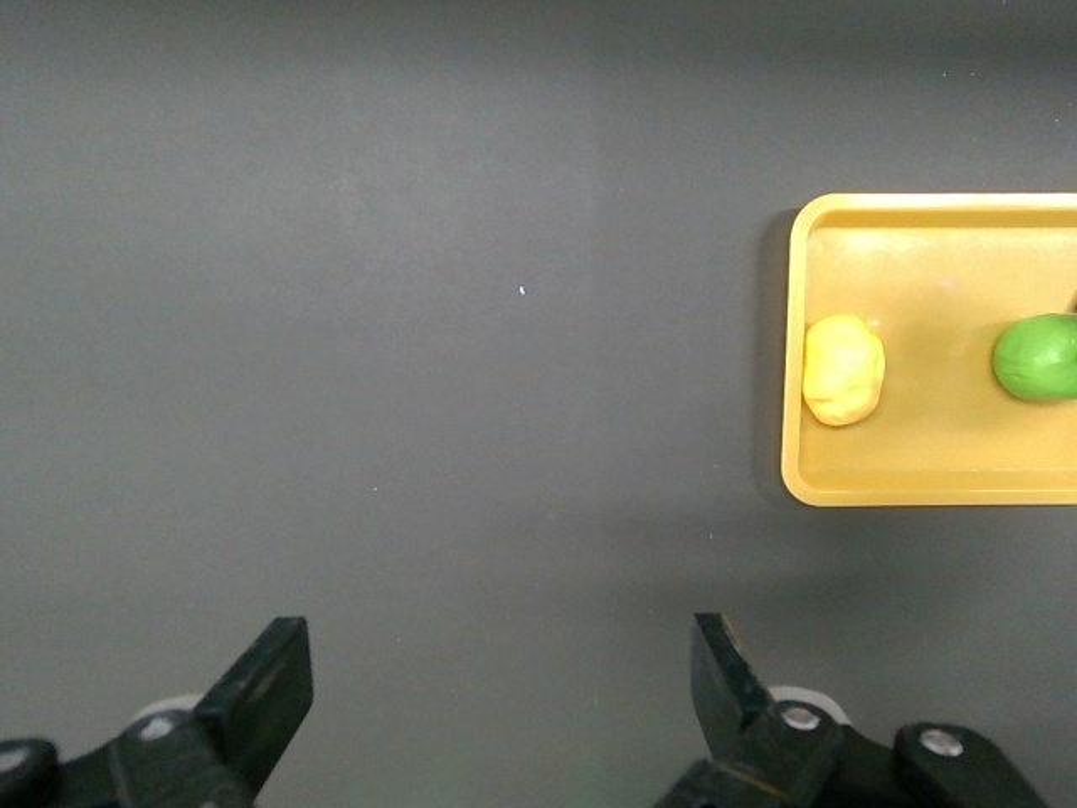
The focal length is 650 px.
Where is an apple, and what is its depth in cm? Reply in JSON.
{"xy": [1035, 357], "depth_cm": 52.9}
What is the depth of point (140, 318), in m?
0.57
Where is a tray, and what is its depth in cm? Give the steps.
Pixel: (941, 480)
Opposite edges: (922, 194), (922, 505)
Apparent size = 505 - 194 = 311 px
Physical size ≈ 26.3 cm
Depth = focal length · physical size / apparent size = 650 · 26.3 / 311 = 55.0 cm
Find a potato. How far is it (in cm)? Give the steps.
Pixel: (840, 372)
Opposite edges: (840, 427), (847, 314)
Apparent size = √((847 - 840)² + (427 - 314)²) = 113 px
Physical size ≈ 9.6 cm
Depth = focal length · physical size / apparent size = 650 · 9.6 / 113 = 55.2 cm
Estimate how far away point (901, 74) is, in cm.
54.6
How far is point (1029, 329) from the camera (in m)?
0.54
